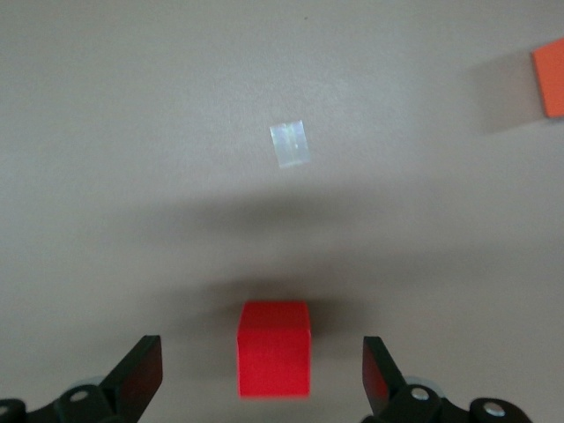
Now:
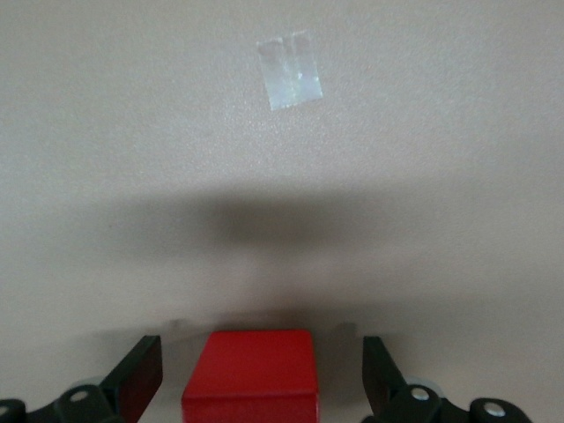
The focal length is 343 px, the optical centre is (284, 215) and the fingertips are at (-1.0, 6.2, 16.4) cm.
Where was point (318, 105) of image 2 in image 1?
[307, 165]
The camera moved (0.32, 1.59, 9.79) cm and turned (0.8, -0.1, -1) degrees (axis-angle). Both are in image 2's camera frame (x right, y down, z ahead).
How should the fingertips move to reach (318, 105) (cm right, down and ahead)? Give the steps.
Match in image 1: (307, 165)
Lens distortion: small
Corrected for the turn = (307, 165) rotated by (-0.8, 0.1, 1) degrees = (308, 170)
Disparity in y = 170 − 105 = 65 px
Pixels from centre = 170 − 215 = -45 px
Depth = (focal length × move down − pixels from centre × move ahead) / disparity = (343 × 1.59 − (-45) × 9.79) / 65 = (545.37 − (-440.55)) / 65 = 985.92 / 65 = 15.2 cm
Right of the camera = (x − centre x) × depth / focal length = (318 − 284) × 15.2 / 343 = 1.5 cm
Down from the camera = (y − centre y) × depth / focal length = (105 − 215) × 15.2 / 343 = -4.9 cm
Offset = (right, down, depth) − fingertips = (1.5, -4.9, 15.2) − (-1.0, 6.2, 16.4) = (2.5, -11.1, -1.2) cm
Is that point where the fingertips would close? no
